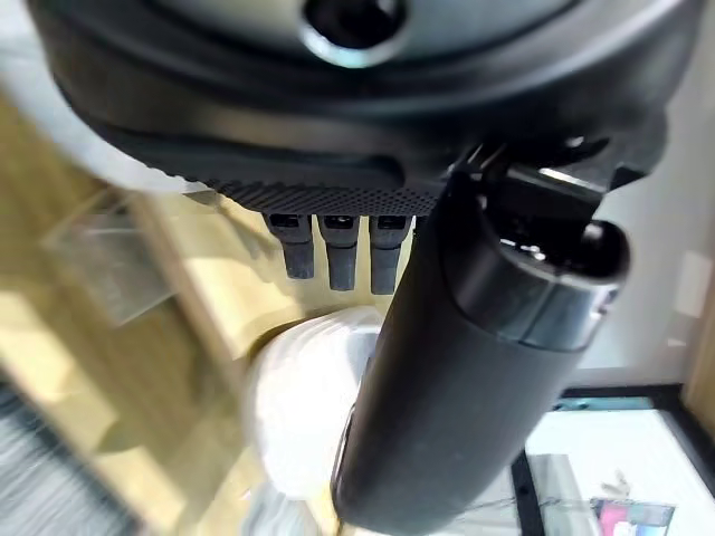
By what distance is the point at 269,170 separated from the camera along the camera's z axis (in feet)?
0.196

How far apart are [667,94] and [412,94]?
1.40 inches

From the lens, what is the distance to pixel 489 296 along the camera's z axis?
0.174 feet

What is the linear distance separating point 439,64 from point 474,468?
0.077m

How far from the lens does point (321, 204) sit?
0.275ft

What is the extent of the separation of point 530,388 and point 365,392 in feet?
0.126

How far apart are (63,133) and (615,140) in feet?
0.435

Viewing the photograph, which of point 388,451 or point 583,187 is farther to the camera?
point 388,451

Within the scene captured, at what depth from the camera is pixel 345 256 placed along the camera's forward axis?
165 mm

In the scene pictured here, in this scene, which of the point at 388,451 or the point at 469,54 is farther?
the point at 388,451

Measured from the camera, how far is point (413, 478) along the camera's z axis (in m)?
0.080

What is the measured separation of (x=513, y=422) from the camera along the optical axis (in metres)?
0.067

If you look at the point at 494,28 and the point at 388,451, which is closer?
the point at 494,28

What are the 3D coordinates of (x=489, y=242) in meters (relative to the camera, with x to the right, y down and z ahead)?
(0.018, -0.006, 0.051)

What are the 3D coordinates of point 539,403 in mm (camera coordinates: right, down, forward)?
(32, 23, 65)

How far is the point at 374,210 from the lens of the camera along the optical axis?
87mm

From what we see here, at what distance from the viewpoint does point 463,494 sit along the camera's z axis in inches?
3.20

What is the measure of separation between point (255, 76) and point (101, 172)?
92 millimetres

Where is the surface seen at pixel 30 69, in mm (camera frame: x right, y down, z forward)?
(-88, -54, 84)

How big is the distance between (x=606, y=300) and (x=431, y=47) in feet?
0.147

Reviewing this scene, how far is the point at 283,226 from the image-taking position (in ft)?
0.423
